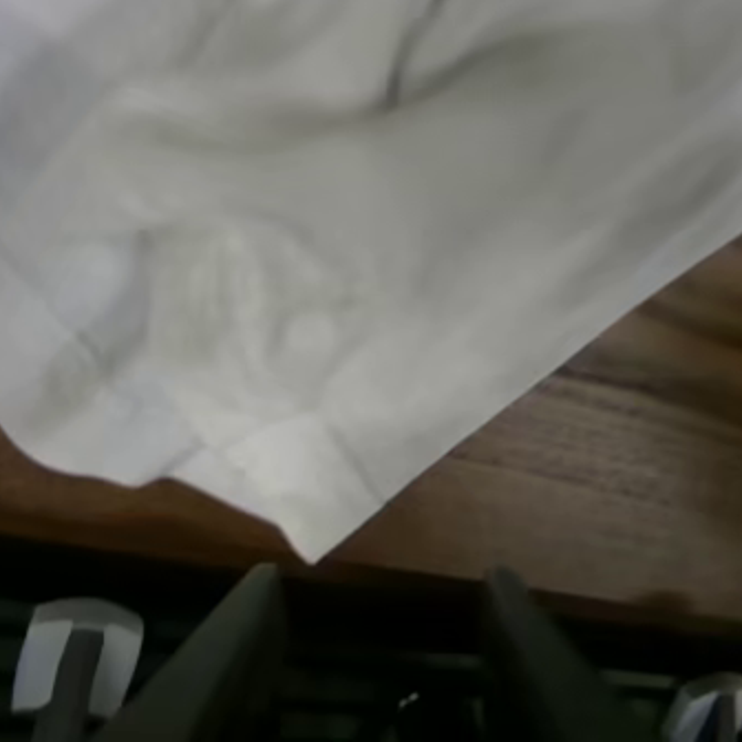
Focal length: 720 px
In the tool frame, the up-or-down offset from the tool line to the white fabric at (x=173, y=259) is 0.025m up.
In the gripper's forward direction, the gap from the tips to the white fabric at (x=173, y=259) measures 0.065m.
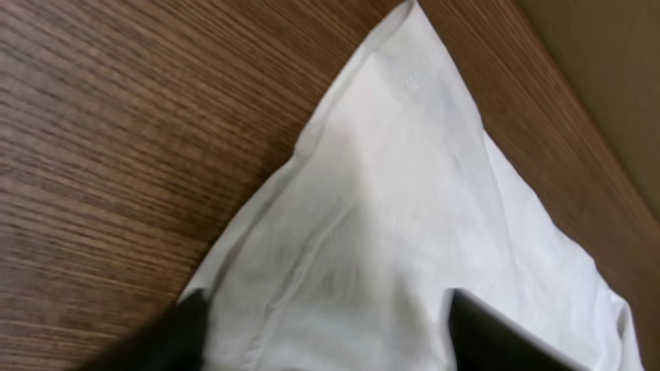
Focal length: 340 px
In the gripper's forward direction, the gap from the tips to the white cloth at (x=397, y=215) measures 0.056m.
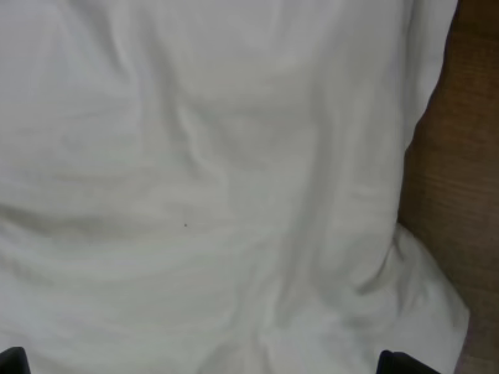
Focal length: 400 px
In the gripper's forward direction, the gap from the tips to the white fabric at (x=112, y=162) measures 0.166m.
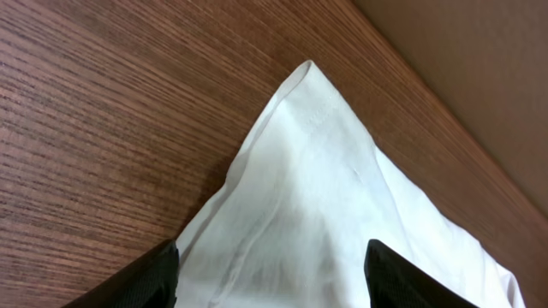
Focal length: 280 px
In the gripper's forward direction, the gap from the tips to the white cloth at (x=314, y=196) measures 0.060m.
